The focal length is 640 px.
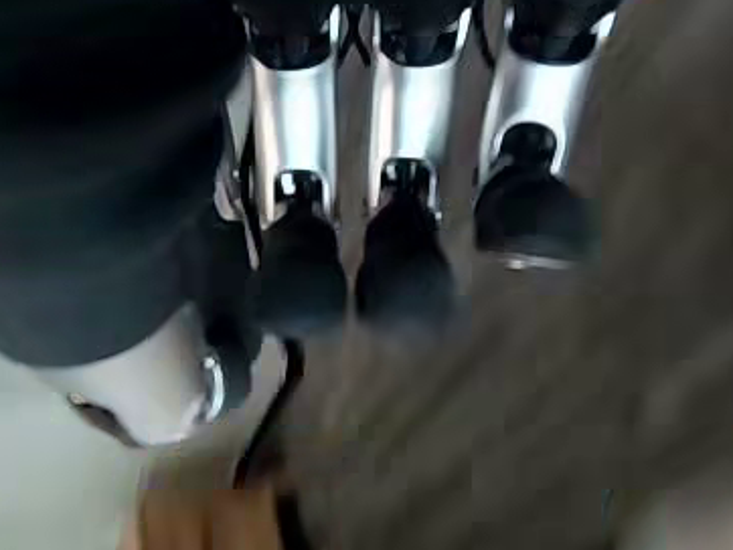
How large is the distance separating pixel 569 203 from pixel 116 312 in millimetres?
80

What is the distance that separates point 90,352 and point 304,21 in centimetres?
5.5

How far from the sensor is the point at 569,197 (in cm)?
11.9

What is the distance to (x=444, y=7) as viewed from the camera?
0.086m

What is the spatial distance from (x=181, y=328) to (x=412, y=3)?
5.5 centimetres

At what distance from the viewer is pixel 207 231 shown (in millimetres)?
102

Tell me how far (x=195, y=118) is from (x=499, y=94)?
7.1cm

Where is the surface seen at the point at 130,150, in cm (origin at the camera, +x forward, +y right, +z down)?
(6.3, -2.4, -1.2)

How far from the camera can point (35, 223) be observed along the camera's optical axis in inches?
2.50

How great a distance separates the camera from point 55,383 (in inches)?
3.52

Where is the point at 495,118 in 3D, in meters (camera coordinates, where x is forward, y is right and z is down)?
(0.124, 0.024, -0.029)

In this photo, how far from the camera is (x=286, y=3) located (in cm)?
8.2

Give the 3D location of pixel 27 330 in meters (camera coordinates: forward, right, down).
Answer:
(0.077, -0.043, 0.007)

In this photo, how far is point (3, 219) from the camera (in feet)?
0.204

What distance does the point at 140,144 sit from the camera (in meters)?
0.063

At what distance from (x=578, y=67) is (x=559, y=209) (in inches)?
0.93

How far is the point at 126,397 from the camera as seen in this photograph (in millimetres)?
95

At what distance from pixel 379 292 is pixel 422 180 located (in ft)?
0.095
